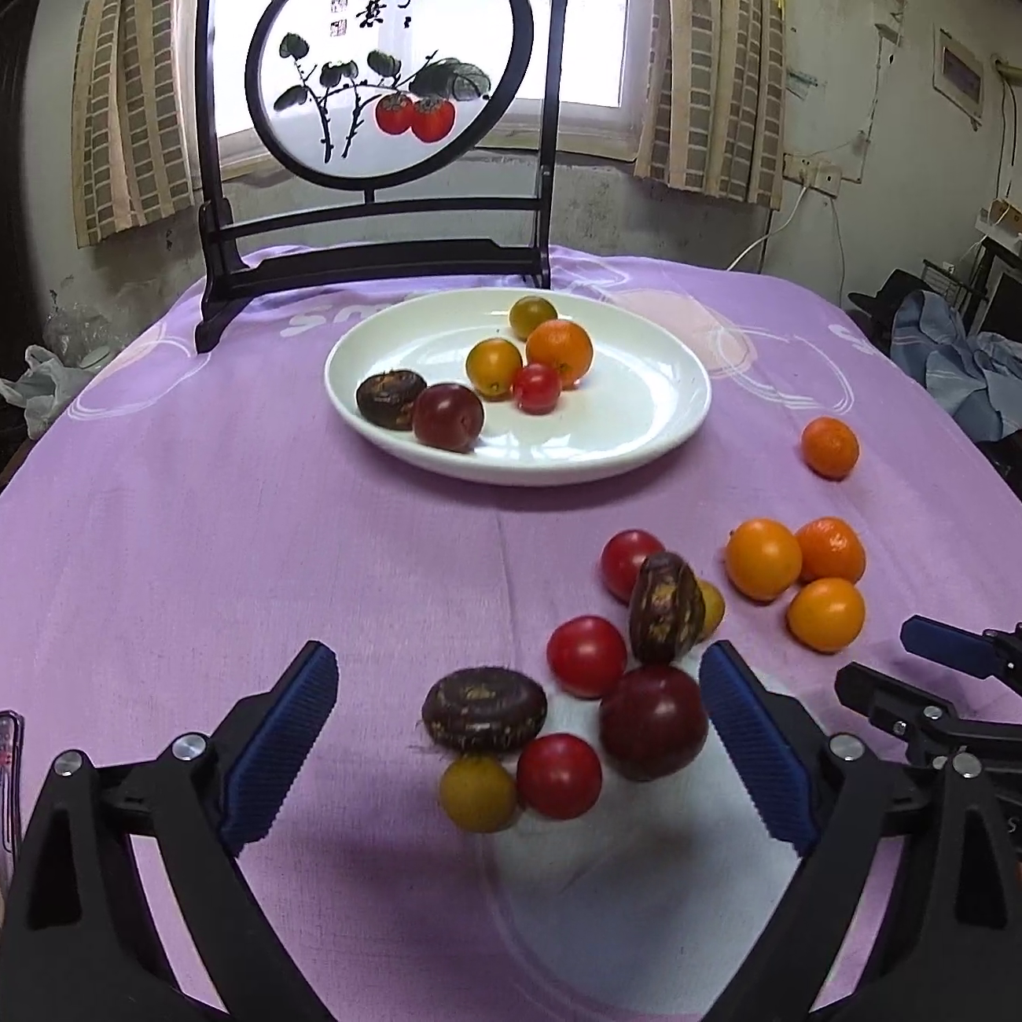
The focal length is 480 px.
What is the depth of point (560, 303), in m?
0.39
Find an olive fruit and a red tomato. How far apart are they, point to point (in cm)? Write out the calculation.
Olive fruit: pixel (666, 604), depth ≈ 15.6 cm
Red tomato: pixel (556, 771), depth ≈ 13.8 cm
Difference across the image ≈ 6.3 cm
Depth difference = 15.6 − 13.8 = 1.8 cm
Total distance = √(difference across the image² + depth difference²) = √(6.3² + 1.8²) = 6.6 cm
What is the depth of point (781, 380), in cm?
36.4
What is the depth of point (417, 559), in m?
0.22
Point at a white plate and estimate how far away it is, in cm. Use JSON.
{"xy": [644, 395], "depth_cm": 32.5}
